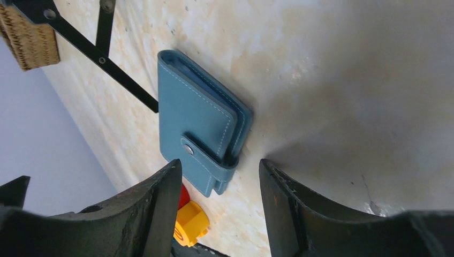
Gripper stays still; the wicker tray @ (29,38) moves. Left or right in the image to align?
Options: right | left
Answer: right
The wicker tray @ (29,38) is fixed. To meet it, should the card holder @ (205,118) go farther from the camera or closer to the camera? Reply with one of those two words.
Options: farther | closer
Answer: farther
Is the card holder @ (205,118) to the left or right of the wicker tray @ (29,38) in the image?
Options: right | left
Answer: right
